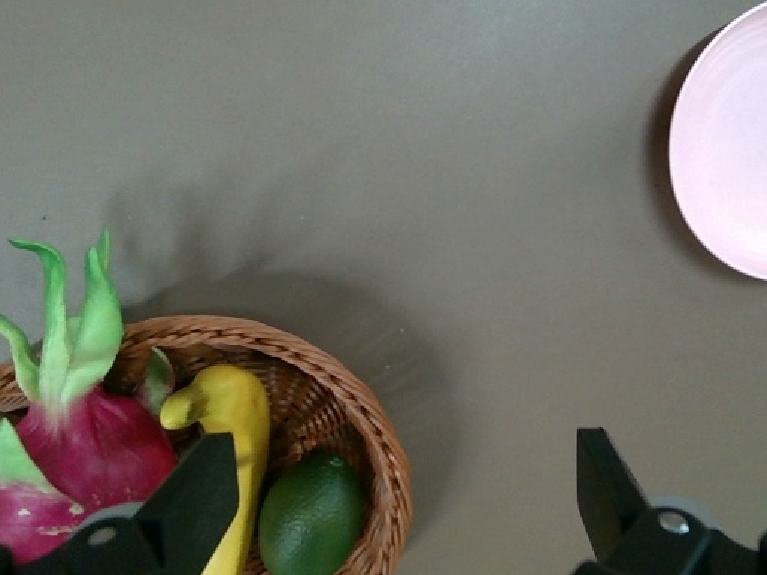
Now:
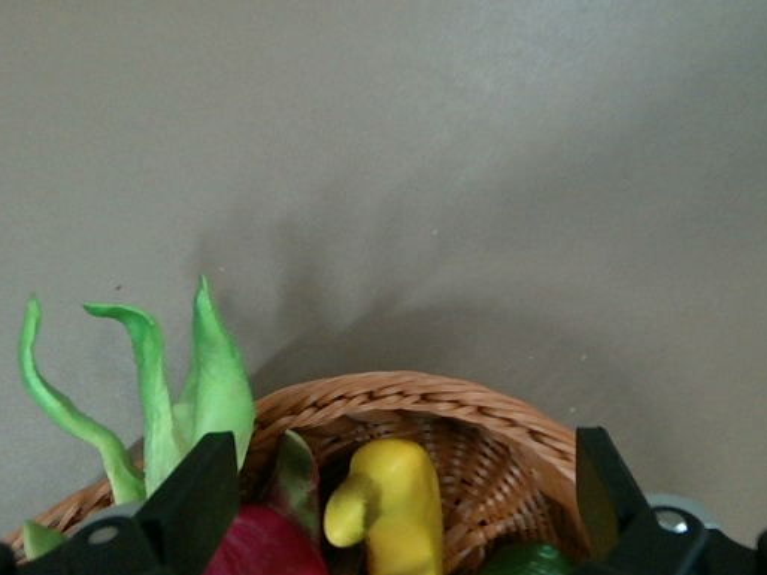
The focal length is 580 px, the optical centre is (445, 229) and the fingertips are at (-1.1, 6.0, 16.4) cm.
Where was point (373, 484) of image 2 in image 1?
[202, 393]
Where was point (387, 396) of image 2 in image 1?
[230, 335]
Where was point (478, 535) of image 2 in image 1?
[298, 445]
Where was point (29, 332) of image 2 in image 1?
out of view
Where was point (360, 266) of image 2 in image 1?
[240, 233]
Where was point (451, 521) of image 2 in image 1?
[279, 433]
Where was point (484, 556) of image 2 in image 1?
[299, 460]
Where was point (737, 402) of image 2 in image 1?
[515, 381]
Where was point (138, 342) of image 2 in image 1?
[47, 270]
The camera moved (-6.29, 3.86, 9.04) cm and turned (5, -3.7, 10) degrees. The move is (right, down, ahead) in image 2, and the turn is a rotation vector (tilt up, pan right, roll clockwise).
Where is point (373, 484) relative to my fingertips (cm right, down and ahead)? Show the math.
In image 1: (202, 393)
Lens distortion: small
With the camera's turn undone = (202, 393) rotated by (-5, 3.7, -10) degrees = (274, 482)
Parallax in x = 274 − 373 = -99 px
Pixels from centre = 274 − 445 = -171 px
Depth = (focal length × move right − pixels from centre × move ahead) / parallax = (580 × (-6.29) − (-171) × 9.04) / (-99) = (-3648.2 − (-1545.84)) / (-99) = -2102.36 / (-99) = 21.2 cm
Right of the camera = (x − centre x) × depth / focal length = (373 − 445) × 21.2 / 580 = -2.6 cm
Down from the camera = (y − centre y) × depth / focal length = (484 − 229) × 21.2 / 580 = 9.3 cm
Offset = (right, down, depth) − fingertips = (-2.6, 9.3, 21.2) − (-1.1, 6.0, 16.4) = (-1.5, 3.3, 4.8) cm
Would the fingertips close on that exact spot? no
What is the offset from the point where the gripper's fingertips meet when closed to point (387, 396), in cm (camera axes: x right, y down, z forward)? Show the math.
In image 1: (230, 335)
Lens distortion: small
With the camera's turn undone = (230, 335) rotated by (-5, 3.7, -10) degrees = (293, 418)
Parallax in x = 293 − 387 = -94 px
Pixels from centre = 293 − 445 = -152 px
Depth = (focal length × move right − pixels from centre × move ahead) / parallax = (580 × (-6.29) − (-152) × 9.04) / (-94) = (-3648.2 − (-1374.08)) / (-94) = -2274.12 / (-94) = 24.2 cm
Right of the camera = (x − centre x) × depth / focal length = (387 − 445) × 24.2 / 580 = -2.4 cm
Down from the camera = (y − centre y) × depth / focal length = (396 − 229) × 24.2 / 580 = 7.0 cm
Offset = (right, down, depth) − fingertips = (-2.4, 7.0, 24.2) − (-1.1, 6.0, 16.4) = (-1.3, 1.0, 7.8) cm
Would the fingertips close on that exact spot? no
